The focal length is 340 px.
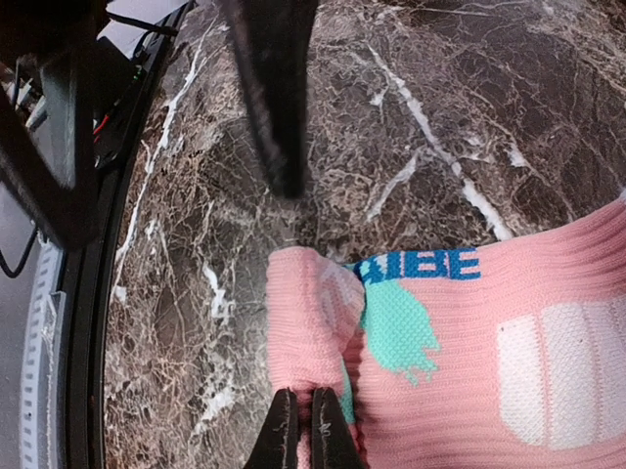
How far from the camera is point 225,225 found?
15.6 cm

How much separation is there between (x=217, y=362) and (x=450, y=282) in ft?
0.31

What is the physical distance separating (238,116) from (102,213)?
125mm

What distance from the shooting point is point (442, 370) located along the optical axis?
89 mm

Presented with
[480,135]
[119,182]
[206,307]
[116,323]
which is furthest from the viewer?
[119,182]

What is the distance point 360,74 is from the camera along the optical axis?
162mm

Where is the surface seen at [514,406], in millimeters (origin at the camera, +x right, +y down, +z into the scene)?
(62, 50, 76)

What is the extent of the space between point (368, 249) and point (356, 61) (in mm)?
113

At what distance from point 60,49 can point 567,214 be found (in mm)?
173

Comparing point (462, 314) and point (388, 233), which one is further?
point (388, 233)

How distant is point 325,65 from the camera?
6.97 inches

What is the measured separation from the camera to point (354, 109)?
153 millimetres

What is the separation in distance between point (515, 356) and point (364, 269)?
0.191 feet

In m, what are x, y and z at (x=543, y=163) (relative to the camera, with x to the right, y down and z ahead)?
(0.091, -0.027, 0.103)

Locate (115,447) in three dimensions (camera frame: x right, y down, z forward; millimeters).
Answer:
(-96, 109, 130)

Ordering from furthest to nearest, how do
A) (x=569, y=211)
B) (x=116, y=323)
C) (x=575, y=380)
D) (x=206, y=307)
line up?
(x=116, y=323) > (x=206, y=307) > (x=569, y=211) > (x=575, y=380)

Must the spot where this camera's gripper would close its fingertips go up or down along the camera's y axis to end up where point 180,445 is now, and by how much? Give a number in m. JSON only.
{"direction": "down", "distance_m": 0.038}

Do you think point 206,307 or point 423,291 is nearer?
point 423,291

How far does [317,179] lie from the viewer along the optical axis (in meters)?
0.14

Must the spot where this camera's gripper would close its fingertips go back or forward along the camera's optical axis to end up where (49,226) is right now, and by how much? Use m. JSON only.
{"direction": "back", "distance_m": 0.033}

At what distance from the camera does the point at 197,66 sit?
0.819 ft

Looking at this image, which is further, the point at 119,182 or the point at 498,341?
the point at 119,182

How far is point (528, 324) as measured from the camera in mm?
83

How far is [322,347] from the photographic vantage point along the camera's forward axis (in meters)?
0.09

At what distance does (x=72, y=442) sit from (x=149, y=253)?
13.0 cm

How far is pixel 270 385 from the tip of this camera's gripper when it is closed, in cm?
2.5

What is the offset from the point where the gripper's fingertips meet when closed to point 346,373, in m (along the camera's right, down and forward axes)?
(0.013, -0.010, 0.001)
